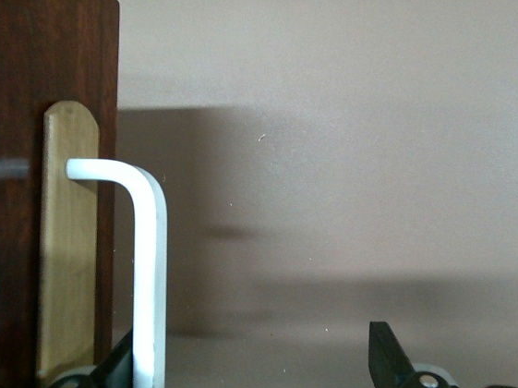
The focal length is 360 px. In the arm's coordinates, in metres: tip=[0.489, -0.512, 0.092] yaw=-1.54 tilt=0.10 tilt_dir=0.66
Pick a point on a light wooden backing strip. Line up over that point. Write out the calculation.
Light wooden backing strip: pixel (68, 247)
Going straight down, the gripper lands at: (282, 277)
Offset right in the image ≈ -0.066 m
Offset up in the image ≈ 0.045 m
Image right, in the arm's axes = (cos(yaw), sin(yaw)) = (cos(-1.54), sin(-1.54)) = (0.031, -1.000)
Image up, in the arm's axes = (-sin(yaw), cos(yaw)) = (1.000, 0.031)
Move = offset right * image right + offset up * image up = -0.066 * (0.031, -1.000) + 0.045 * (1.000, 0.031) = (0.043, 0.067) m
Target = tip + move = (0.489, -0.512) + (0.043, 0.067) = (0.532, -0.445) m
Length of the move = sqrt(0.043^2 + 0.067^2) = 0.080 m
Lined up before moving (within 0.02 m)? 0.080 >= 0.02, so no
